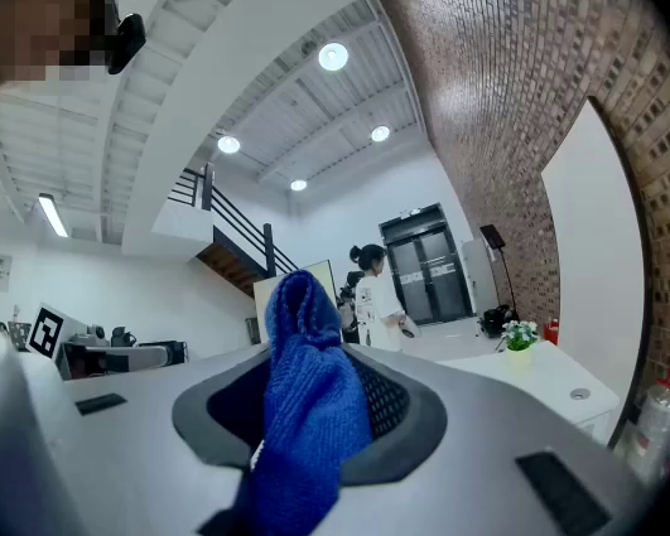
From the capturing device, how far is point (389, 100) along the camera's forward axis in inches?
161.71

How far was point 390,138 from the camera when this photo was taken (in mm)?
5723

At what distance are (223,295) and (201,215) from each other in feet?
7.400

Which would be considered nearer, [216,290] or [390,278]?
[216,290]

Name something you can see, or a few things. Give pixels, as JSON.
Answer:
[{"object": "blue cloth", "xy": [308, 414]}]

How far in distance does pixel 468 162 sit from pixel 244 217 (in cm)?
475.6

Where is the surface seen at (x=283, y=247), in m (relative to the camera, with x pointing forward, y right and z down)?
(6.302, -1.767, -0.686)

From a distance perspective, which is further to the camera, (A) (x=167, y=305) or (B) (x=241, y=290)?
(B) (x=241, y=290)

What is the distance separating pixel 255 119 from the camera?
13.189 feet

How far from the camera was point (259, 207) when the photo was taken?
5.828m

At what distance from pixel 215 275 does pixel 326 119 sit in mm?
5428

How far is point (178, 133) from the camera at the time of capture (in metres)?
0.929

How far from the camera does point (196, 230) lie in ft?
8.967

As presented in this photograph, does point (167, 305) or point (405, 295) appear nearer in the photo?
point (167, 305)

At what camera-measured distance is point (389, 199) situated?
5827 mm

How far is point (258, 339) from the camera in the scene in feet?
15.054

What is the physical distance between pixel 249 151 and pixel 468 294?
7.777m

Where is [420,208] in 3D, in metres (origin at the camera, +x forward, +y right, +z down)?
(5.362, 2.600, -1.732)
